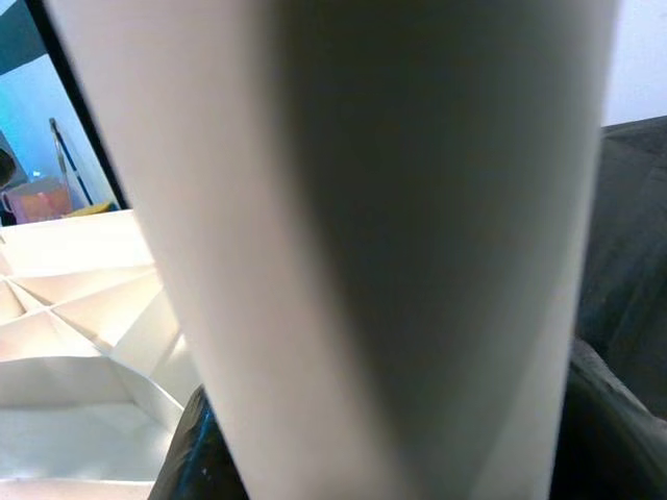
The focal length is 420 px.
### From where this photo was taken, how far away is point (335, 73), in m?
Roughly 0.036 m

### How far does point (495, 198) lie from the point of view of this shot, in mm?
Roughly 43 mm

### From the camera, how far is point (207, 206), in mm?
Roughly 43 mm

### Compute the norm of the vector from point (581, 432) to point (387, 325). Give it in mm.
Roughly 41 mm

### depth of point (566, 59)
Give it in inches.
Roughly 1.6 in

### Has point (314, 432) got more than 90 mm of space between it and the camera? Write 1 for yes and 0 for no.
0

